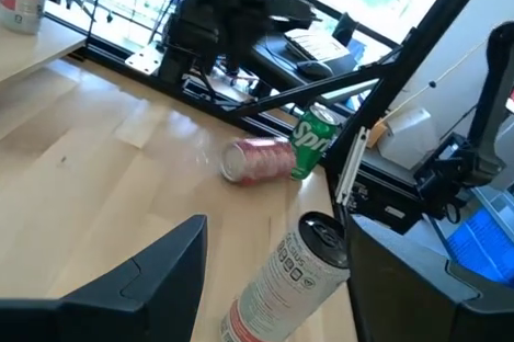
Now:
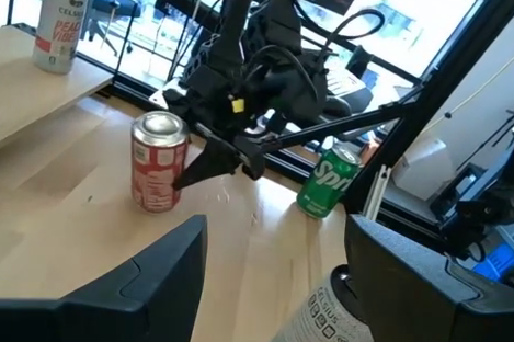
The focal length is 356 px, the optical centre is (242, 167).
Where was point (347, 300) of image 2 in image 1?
[314, 243]
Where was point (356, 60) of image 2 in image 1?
[342, 28]
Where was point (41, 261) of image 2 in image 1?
[13, 219]
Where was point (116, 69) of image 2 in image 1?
[89, 31]
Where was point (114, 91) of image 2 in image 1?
[88, 54]
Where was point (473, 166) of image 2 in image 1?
[457, 135]
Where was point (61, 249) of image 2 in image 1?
[34, 208]
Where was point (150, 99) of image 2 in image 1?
[126, 62]
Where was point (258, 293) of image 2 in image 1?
[235, 249]
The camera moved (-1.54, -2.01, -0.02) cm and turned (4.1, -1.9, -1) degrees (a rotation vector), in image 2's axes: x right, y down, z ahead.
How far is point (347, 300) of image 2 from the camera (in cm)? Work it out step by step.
In image 1: (314, 243)
Lens distortion: small
Without the rotation = (314, 243) rotated by (-4.1, 1.9, 1) degrees = (326, 272)
Shift in y = 272 - 300 = -28 px
Pixels from centre = 272 - 167 = 105 px
Depth = (focal length * move down - pixels from centre * move ahead) / shift = (356 * (-2.01) - 105 * (-0.02)) / (-28) = (-715.56 - (-2.1)) / (-28) = -713.46 / (-28) = 25.5 cm
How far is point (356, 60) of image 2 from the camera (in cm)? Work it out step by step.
In image 1: (342, 28)
Lens distortion: small
Without the rotation = (342, 28) rotated by (-4.1, 1.9, 1) degrees = (354, 57)
Shift in y = 57 - 60 = -3 px, too small to triangulate
Depth ~ 255.3 cm
